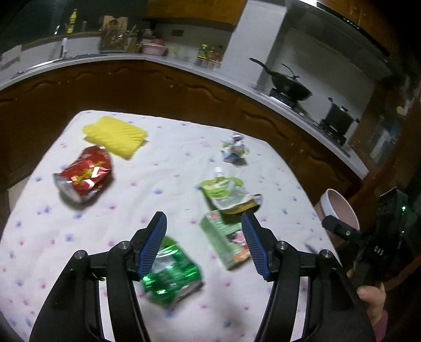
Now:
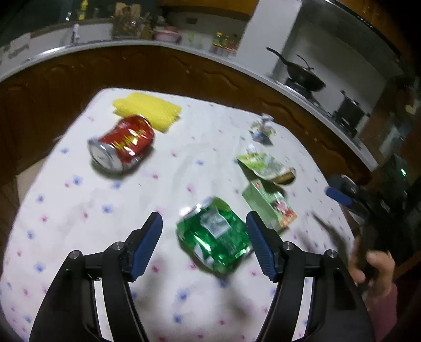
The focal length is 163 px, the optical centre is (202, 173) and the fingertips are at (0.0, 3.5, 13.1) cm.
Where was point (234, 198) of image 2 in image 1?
[188, 229]
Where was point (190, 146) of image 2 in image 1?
[151, 173]
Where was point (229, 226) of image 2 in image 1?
[172, 262]
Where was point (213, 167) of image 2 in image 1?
[172, 196]
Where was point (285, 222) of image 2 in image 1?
[242, 256]
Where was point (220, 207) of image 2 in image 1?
[165, 243]
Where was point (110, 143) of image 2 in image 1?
[69, 178]
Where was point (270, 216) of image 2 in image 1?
[226, 249]
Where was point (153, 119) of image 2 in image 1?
[116, 146]
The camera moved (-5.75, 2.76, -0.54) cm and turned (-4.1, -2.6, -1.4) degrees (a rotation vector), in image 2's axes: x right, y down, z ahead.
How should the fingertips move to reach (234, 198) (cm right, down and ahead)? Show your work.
In image 1: (188, 229)
Lens distortion: small
Corrected for the turn = (188, 229) rotated by (4.1, 2.6, 1.4) degrees = (194, 216)
Shift in x = 194 - 234 = -40 px
Pixels from centre = 194 - 202 = -8 px
Depth = (focal length * move right - pixels from centre * move ahead) / shift = (163 * (-5.75) - (-8) * (-0.54)) / (-40) = (-937.25 - 4.32) / (-40) = -941.57 / (-40) = 23.5 cm
Right of the camera = (x - centre x) * depth / focal length = (234 - 202) * 23.5 / 163 = 4.6 cm
Down from the camera = (y - centre y) * depth / focal length = (198 - 173) * 23.5 / 163 = 3.6 cm
Offset = (right, down, depth) - fingertips = (4.6, 3.6, 23.5) - (0.0, 3.5, 13.1) = (4.6, 0.1, 10.4) cm
Between the fingers? no
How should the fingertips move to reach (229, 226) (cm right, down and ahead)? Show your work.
In image 1: (172, 262)
Lens distortion: too large to triangulate
Depth ≈ 16.8 cm
Right of the camera ≈ 2.9 cm
Down from the camera ≈ 5.8 cm
Offset = (right, down, depth) - fingertips = (2.9, 5.8, 16.8) - (0.0, 3.5, 13.1) = (2.9, 2.3, 3.7) cm
Between the fingers? no
